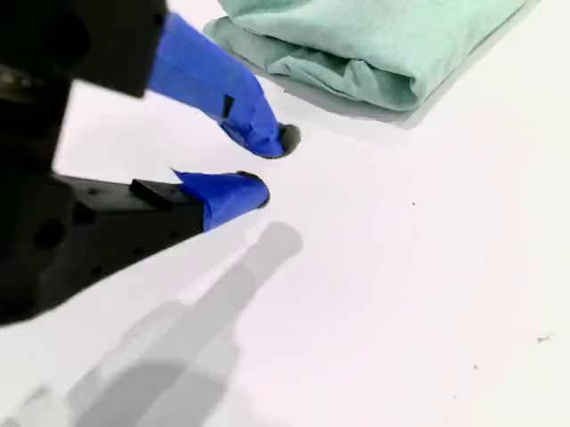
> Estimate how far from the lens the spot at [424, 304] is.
Approximately 118 mm
